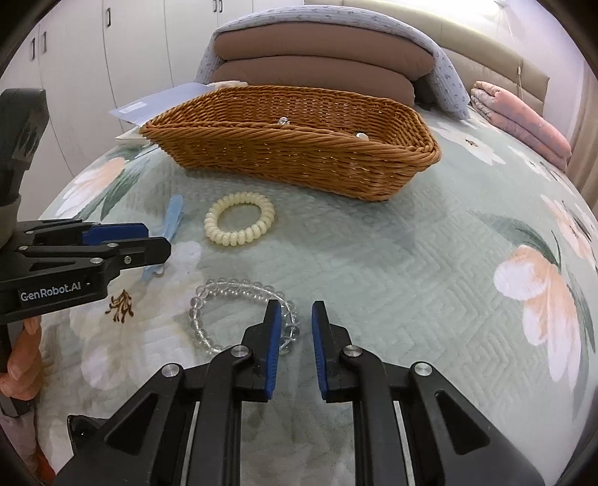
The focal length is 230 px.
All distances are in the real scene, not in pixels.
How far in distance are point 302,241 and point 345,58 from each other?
1.909 feet

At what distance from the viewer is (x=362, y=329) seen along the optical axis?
120 millimetres

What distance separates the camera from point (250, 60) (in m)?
0.49

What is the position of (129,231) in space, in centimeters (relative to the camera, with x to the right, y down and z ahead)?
(-13.3, -1.4, 14.5)

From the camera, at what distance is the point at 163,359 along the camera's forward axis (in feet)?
0.34

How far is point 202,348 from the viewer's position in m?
0.11

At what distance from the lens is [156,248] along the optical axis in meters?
0.13

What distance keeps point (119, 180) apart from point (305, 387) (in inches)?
12.76

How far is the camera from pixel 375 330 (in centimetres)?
11.9

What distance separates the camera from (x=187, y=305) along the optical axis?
12.9 centimetres

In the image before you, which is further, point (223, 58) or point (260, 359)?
point (223, 58)

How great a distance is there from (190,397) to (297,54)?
0.71m

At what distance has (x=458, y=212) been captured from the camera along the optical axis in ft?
0.62

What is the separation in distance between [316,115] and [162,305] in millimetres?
286

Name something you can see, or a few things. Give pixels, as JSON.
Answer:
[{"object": "clear bead bracelet", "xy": [238, 292]}]

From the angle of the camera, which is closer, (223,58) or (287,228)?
(287,228)

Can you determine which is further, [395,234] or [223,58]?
[223,58]

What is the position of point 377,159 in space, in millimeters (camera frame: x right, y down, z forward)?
(53, -60, 138)
